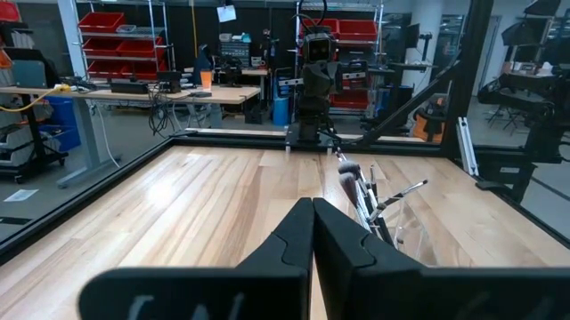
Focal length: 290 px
Input: At what distance from the camera does the surface at x=334, y=300 appear?
1. 34 millimetres 2. 51 millimetres 3. 77 millimetres
Output: 3
Input: Say the depth of the surface at x=248, y=133.
1. 836 millimetres 2. 204 millimetres 3. 413 millimetres 4. 101 millimetres
Output: 1
Input: is the surface at x=382, y=110 further away than 2000 millimetres from cam
1. Yes 2. No
Output: 1
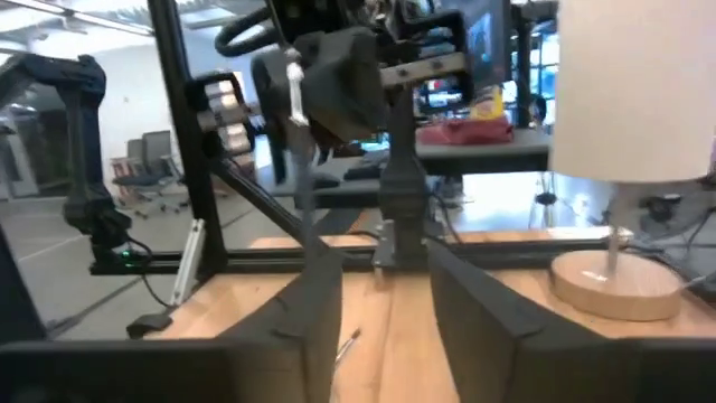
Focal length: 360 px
Input: At what distance from the camera does the surface at x=140, y=264 appear?
1. 370 millimetres 2. 705 millimetres
Output: 2
Input: Say the depth of the surface at x=660, y=199.
1. 1340 millimetres 2. 2401 millimetres
Output: 2
Input: is the surface at x=129, y=170 further away than 2000 millimetres from cam
1. No 2. Yes
Output: 2
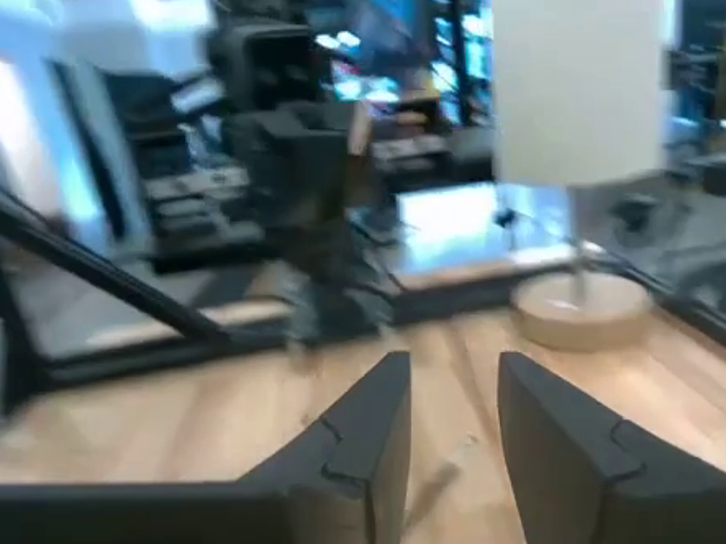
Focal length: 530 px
Input: At what distance from the camera does the surface at x=218, y=421 appear?
1. 516 millimetres 2. 996 millimetres
Output: 1
Input: Say the depth of the surface at x=580, y=312.
1. 275 millimetres 2. 528 millimetres
Output: 2
Input: is the surface at x=5, y=417 further away than 900 millimetres from cam
1. Yes 2. No
Output: 2
